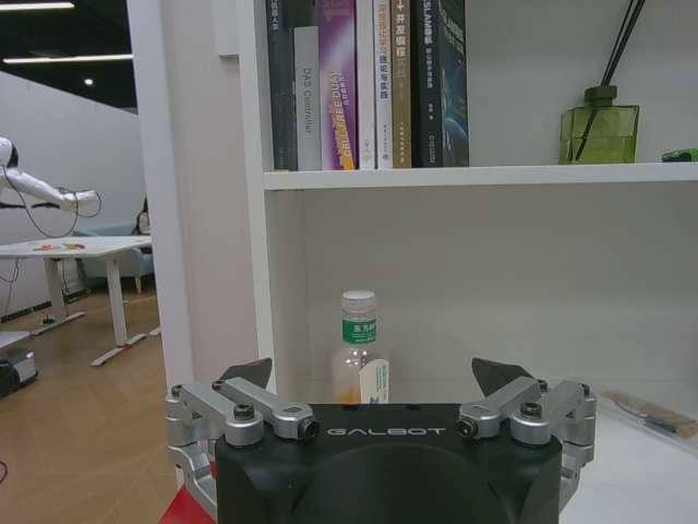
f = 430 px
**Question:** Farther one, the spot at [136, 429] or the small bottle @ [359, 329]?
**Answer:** the spot at [136, 429]

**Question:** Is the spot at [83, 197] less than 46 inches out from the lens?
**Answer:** no

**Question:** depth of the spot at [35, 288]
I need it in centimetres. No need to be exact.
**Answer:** approx. 402 centimetres

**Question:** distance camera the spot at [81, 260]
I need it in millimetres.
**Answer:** approx. 4595 millimetres

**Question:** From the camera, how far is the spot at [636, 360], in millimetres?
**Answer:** approx. 707 millimetres

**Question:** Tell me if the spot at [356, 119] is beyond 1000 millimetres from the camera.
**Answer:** no

